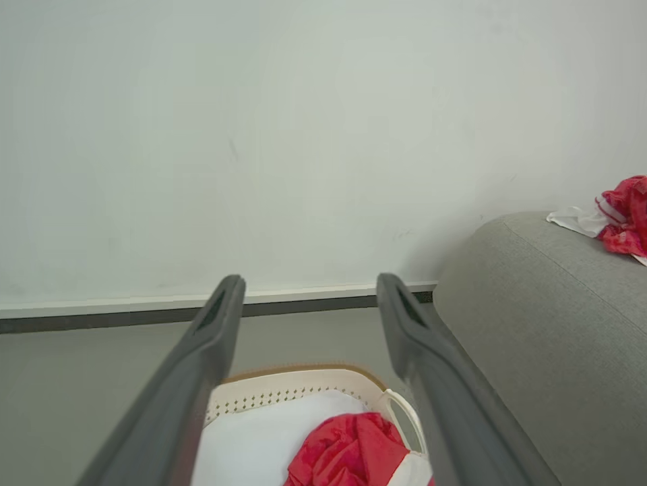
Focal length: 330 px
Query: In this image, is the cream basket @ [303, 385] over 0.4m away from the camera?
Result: Yes.
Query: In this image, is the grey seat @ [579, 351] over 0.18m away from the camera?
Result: Yes.
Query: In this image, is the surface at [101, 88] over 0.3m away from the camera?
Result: Yes.
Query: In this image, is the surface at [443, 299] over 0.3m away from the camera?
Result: Yes.
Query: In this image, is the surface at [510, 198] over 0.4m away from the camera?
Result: Yes.
